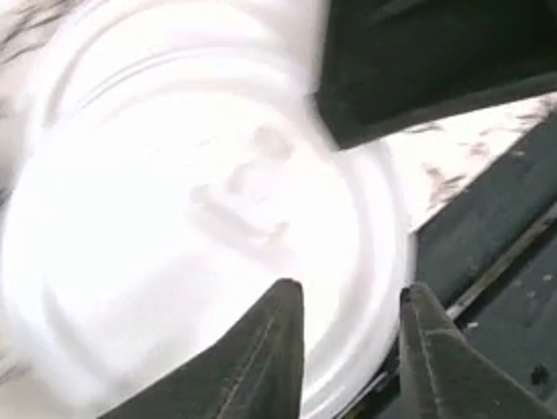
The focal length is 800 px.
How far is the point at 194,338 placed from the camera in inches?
8.51

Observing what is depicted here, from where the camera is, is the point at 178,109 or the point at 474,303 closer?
the point at 178,109

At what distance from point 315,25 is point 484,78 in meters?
0.102

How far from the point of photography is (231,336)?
116 mm

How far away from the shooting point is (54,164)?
20.9cm

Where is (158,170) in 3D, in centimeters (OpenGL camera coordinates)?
(-3.1, 1.0, -21.9)

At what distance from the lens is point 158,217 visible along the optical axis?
217 mm

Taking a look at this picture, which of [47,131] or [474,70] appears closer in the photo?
[474,70]

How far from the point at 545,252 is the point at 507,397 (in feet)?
0.647

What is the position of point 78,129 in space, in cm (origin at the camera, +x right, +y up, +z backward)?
(-5.1, 2.0, -21.3)

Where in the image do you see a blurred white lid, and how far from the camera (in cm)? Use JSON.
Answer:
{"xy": [186, 231], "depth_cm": 21.8}

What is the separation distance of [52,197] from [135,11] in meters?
0.054

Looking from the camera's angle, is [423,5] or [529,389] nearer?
[423,5]

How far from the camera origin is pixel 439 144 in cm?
25.4

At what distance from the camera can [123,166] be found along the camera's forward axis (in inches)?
8.49

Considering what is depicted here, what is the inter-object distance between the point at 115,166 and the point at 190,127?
0.075 ft

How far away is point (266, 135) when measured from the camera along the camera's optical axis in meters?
0.224

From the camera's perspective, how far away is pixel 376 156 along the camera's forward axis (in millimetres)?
242
